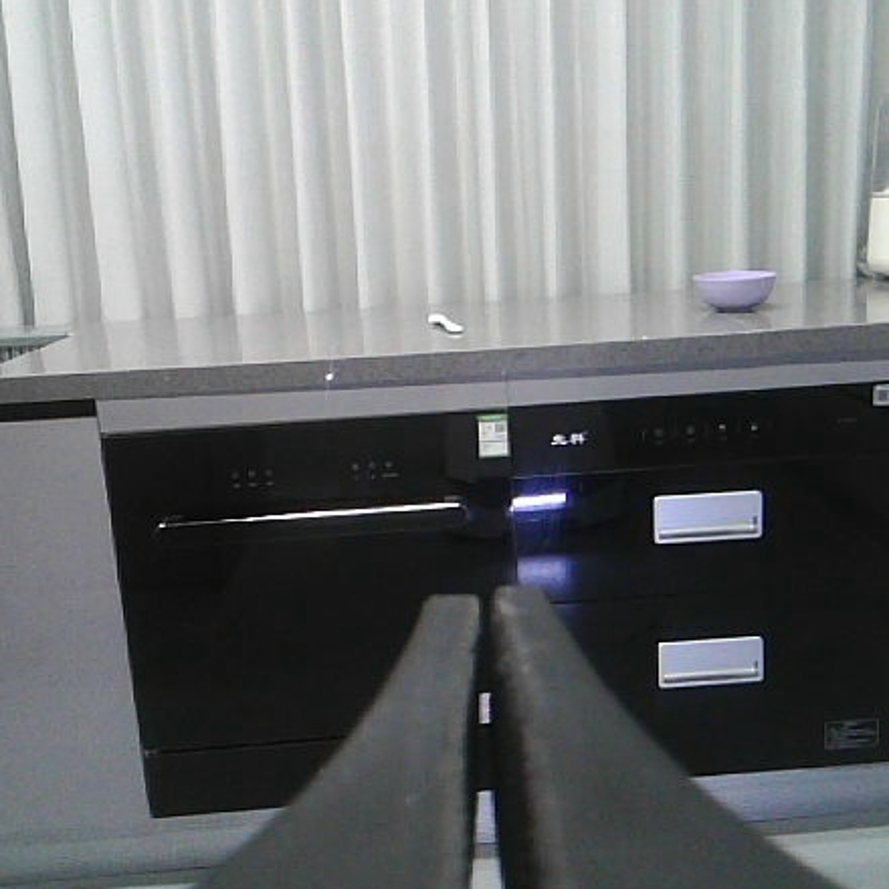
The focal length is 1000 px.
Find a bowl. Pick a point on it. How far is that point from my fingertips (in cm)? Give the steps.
Where the fingertips would meet: pixel (481, 655), depth ≈ 12.0 cm
Bowl: pixel (728, 287), depth ≈ 161.7 cm
Forward = object depth − fingertip depth = 161.7 − 12.0 = 149.7 cm
Right of the fingertips ≈ 40.2 cm
Down from the fingertips ≈ -22.0 cm
Total distance = √(forward² + right² + down²) = √(149.7² + 40.2² + (-22.0)²) = 156.6 cm
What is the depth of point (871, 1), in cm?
196.3
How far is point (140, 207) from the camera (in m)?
2.023
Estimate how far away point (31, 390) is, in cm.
140.2
